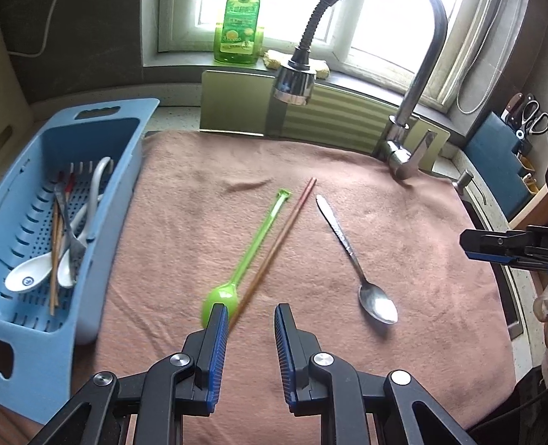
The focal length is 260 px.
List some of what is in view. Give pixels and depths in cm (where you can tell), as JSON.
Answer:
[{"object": "single brown chopstick", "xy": [277, 243], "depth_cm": 24.5}, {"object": "pink towel", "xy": [402, 235], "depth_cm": 29.7}, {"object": "metal fork", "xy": [69, 227], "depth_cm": 21.4}, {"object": "green spoon", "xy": [252, 252], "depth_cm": 23.8}, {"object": "green bottle", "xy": [240, 23]}, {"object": "metal spoon", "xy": [356, 264], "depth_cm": 25.1}]

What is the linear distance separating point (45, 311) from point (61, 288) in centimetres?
3.2

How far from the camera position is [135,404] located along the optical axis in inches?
2.15

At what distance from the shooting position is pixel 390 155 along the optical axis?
0.371 metres

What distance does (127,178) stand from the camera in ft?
0.778

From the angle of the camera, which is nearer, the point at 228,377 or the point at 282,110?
the point at 228,377

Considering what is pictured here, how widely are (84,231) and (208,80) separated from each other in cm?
27.3

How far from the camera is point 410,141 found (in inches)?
17.42

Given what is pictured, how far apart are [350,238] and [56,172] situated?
0.411 meters

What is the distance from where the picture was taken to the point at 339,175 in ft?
1.116

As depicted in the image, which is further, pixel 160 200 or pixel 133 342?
pixel 160 200

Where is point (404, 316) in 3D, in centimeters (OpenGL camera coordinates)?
(13.7, -9.3, -22.6)

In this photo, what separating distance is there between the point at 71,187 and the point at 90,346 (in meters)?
0.222

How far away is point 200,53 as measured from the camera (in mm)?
444

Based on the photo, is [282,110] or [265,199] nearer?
[265,199]

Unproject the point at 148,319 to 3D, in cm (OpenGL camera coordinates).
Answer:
(-10.3, -7.9, -18.2)

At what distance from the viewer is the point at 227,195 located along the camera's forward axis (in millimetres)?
275

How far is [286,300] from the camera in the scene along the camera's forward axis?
0.215 meters
